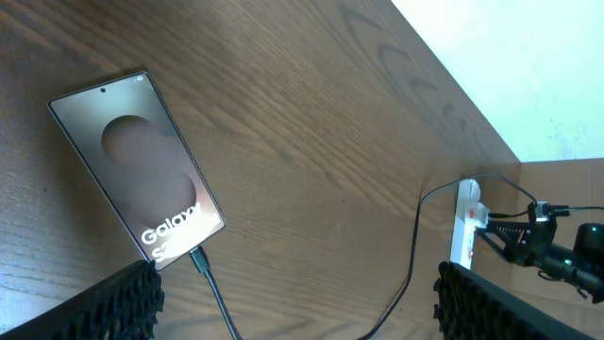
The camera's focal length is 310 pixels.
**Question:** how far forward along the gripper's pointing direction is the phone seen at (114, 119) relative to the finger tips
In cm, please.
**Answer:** 17.0 centimeters

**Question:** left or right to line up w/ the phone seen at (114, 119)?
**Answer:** left

